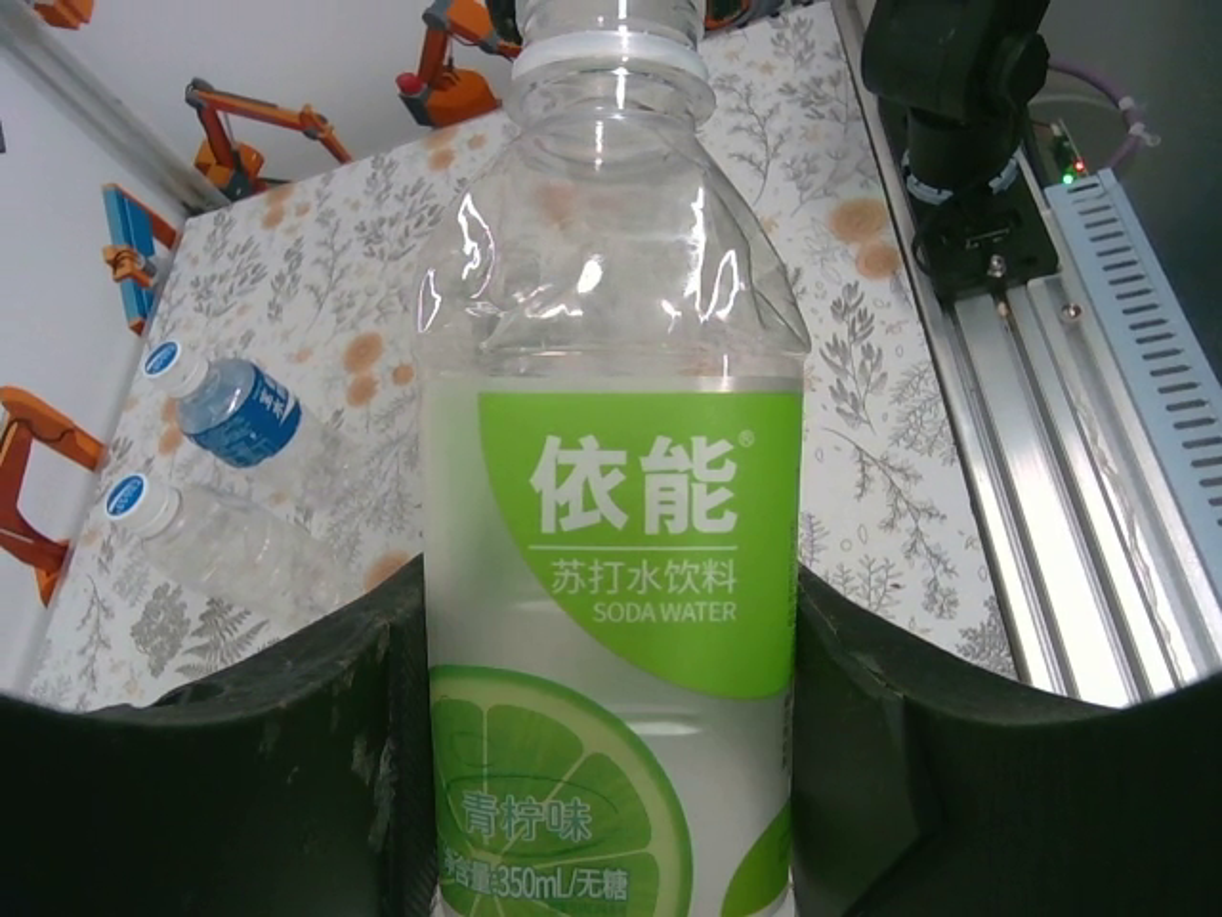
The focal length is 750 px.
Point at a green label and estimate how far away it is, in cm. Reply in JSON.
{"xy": [646, 505], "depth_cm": 9.3}
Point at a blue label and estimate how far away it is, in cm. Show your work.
Location: (260, 428)
Endpoints: (219, 459), (286, 391)
Size in pixels = √((286 - 219)² + (459 - 391)²) = 95 px
Real size ≈ 6.2 cm
Distance from the camera = focal length · real size / size in pixels = 750 · 6.2 / 95 = 48.9 cm
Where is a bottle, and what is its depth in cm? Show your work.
Location: (613, 344)
Endpoints: (424, 458), (799, 458)
Size in pixels = 799 - 424 = 375 px
Real size ≈ 5.1 cm
Distance from the camera = focal length · real size / size in pixels = 750 · 5.1 / 375 = 10.2 cm
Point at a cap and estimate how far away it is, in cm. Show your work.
Location: (142, 505)
Endpoints: (111, 489), (170, 519)
Size in pixels = √((170 - 111)² + (519 - 489)²) = 66 px
Real size ≈ 3.6 cm
Distance from the camera = focal length · real size / size in pixels = 750 · 3.6 / 66 = 40.9 cm
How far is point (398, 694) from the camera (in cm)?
9.8
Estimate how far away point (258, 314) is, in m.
0.71
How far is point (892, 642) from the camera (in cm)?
9.0
